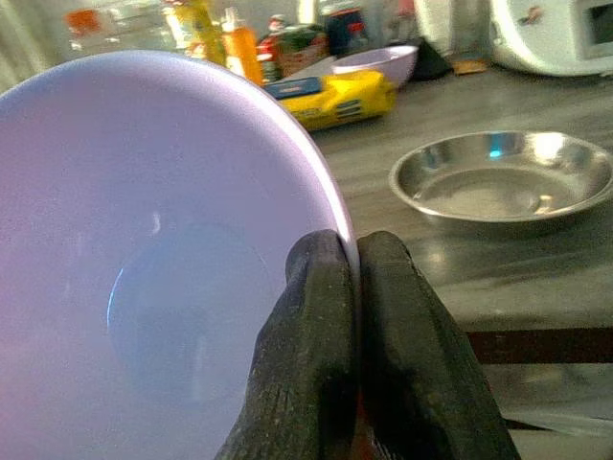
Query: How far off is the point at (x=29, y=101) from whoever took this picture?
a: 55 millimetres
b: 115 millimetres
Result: b
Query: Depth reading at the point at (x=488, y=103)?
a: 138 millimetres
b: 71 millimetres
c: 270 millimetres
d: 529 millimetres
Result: d
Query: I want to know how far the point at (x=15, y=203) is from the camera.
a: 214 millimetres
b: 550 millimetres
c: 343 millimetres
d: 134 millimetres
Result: d
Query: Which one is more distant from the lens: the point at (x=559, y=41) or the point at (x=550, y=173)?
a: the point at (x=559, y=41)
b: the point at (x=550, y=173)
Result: a
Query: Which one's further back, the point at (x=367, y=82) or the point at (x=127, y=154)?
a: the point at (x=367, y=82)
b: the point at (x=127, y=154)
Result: a
